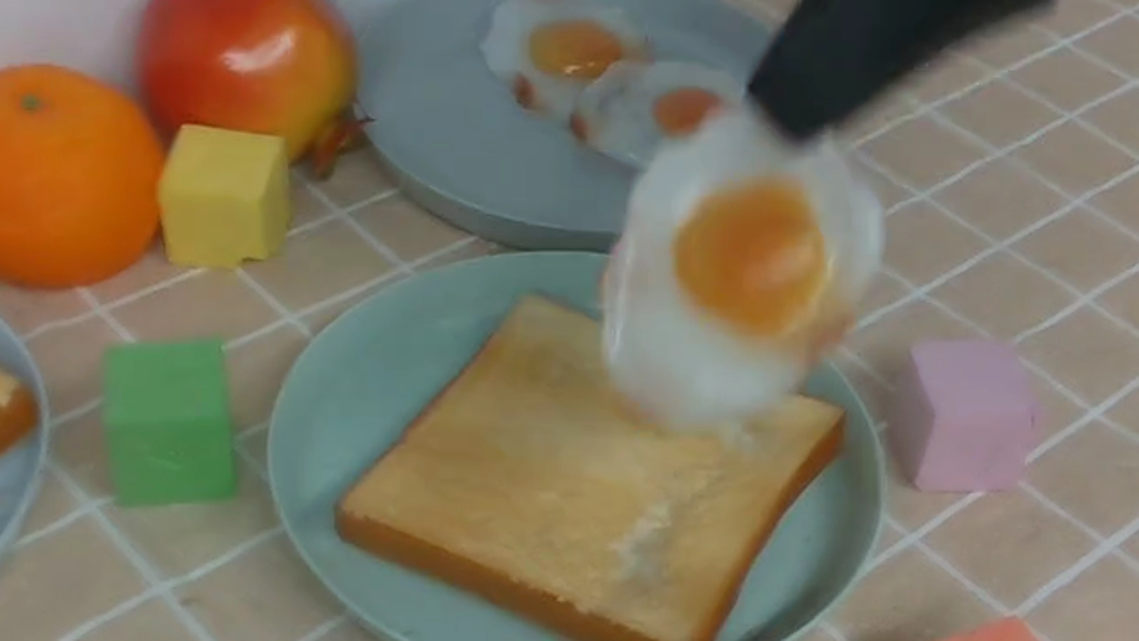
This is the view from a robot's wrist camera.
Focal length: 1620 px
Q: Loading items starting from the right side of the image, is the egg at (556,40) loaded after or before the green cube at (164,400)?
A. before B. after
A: A. before
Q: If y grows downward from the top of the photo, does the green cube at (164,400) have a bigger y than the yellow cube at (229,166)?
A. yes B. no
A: A. yes
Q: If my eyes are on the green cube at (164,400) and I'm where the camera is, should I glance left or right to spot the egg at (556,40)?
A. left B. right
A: B. right
